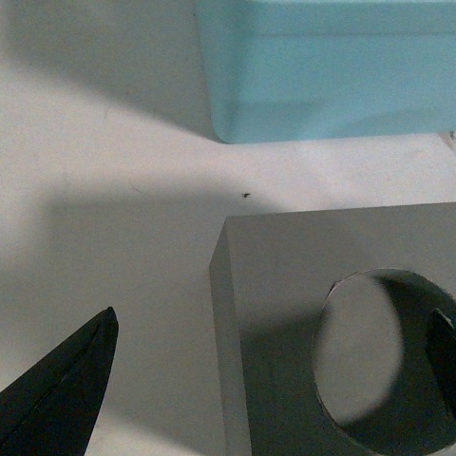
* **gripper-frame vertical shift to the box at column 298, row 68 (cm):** up by 5.2
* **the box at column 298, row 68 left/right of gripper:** right
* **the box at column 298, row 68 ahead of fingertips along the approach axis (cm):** 7.4
